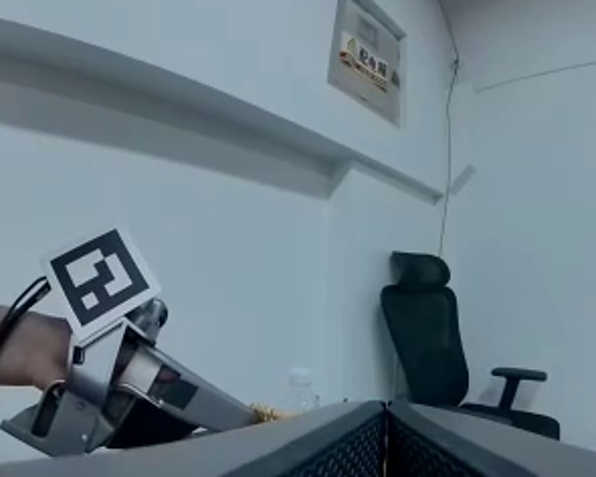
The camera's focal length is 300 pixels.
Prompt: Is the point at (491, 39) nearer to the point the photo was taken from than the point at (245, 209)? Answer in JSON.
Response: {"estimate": false}

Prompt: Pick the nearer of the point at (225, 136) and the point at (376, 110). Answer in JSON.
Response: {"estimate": "point at (225, 136)"}

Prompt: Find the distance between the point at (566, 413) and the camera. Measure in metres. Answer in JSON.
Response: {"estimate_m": 0.850}

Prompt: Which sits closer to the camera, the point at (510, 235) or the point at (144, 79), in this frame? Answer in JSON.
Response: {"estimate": "point at (144, 79)"}

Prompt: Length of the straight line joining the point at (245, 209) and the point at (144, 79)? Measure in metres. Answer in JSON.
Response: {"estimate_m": 0.446}

